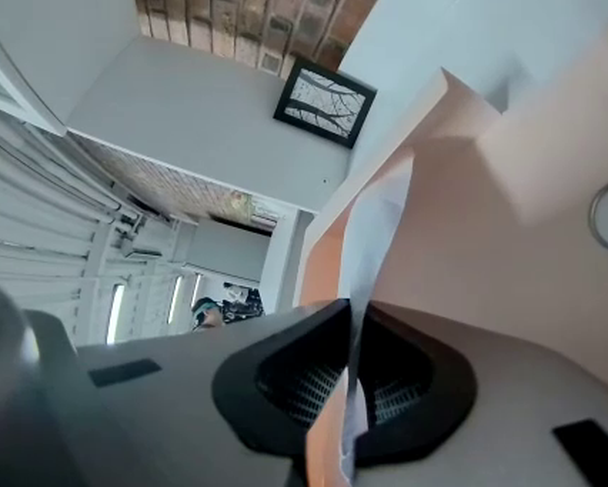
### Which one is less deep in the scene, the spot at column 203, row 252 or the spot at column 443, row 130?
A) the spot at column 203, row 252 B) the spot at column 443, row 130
B)

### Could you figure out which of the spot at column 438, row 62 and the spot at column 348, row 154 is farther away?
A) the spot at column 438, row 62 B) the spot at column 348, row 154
B)

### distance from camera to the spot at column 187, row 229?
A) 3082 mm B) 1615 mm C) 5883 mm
A)

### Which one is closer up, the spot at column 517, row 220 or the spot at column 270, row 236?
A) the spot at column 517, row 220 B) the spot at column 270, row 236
A)

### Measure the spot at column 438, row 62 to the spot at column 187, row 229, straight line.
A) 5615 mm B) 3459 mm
B)

